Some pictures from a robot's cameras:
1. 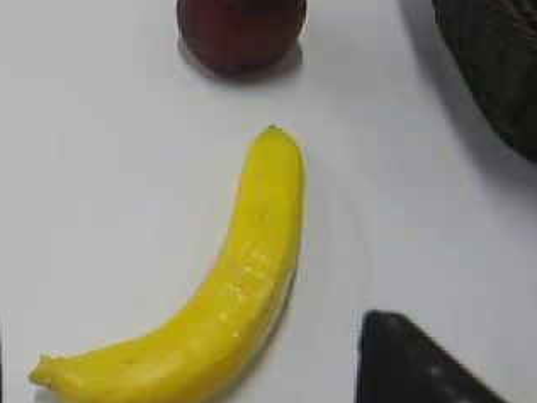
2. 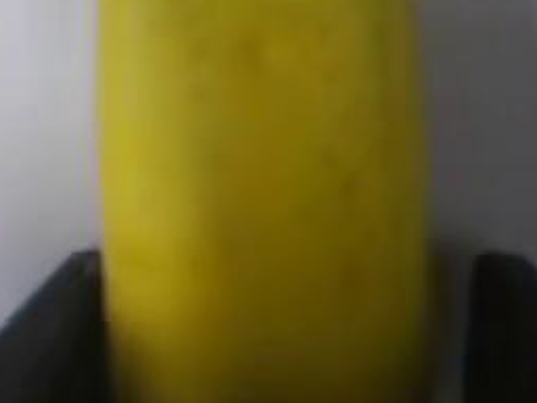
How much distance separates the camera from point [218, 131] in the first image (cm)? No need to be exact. It's roughly 46 centimetres from the lens.
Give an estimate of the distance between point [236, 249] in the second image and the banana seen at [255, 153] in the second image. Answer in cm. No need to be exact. Around 1 centimetre, point to point.
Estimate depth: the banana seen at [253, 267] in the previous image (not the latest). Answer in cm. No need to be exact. The camera is 37 centimetres from the banana seen at [253, 267] in the previous image (not the latest).
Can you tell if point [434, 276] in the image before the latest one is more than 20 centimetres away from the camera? yes
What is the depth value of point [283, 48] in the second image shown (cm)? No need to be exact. About 9 centimetres from the camera.
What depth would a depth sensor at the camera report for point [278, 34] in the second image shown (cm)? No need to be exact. 9 centimetres.
